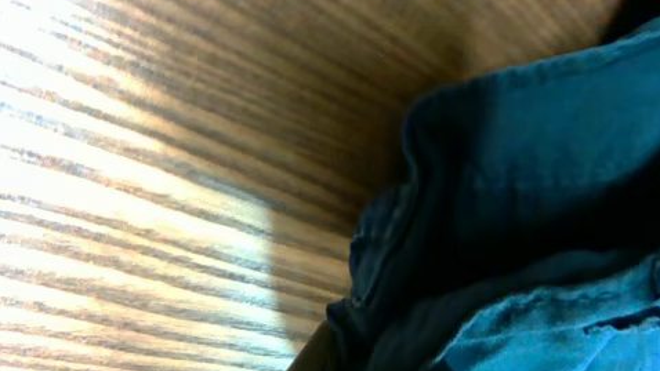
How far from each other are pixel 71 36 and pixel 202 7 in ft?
0.066

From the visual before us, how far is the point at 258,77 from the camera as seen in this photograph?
8.6 cm

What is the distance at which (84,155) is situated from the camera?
8.5 cm

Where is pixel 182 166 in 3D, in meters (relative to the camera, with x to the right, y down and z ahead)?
(-0.029, -0.004, 0.092)

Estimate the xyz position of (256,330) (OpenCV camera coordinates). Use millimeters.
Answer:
(-20, 41, 129)

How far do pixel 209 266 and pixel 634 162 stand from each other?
0.111 meters

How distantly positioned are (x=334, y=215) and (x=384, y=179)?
15mm

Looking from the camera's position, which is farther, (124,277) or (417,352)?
(124,277)

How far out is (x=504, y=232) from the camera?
110 millimetres

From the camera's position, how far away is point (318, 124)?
0.095 m

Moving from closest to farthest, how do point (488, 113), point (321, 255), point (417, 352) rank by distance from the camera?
point (417, 352), point (488, 113), point (321, 255)

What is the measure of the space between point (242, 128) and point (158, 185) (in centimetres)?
2.0

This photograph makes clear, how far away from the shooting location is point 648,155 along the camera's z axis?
0.362 feet

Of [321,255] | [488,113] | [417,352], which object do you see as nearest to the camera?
[417,352]

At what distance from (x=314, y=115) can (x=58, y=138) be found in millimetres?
46

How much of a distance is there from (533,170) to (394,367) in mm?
59

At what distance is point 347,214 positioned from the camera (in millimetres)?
113

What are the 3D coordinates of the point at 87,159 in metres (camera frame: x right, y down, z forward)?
(-0.044, -0.005, 0.085)

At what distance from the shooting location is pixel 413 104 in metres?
0.099

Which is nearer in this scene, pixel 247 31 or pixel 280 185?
pixel 247 31

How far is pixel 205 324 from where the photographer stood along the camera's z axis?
0.398 feet

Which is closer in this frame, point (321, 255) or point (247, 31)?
point (247, 31)

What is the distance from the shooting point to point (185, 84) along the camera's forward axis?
83mm
